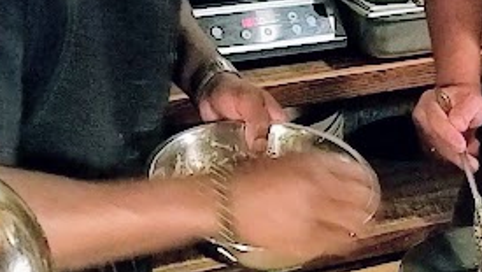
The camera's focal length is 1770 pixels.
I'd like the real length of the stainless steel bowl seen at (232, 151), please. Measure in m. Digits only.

0.23

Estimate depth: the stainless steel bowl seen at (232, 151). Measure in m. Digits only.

1.75

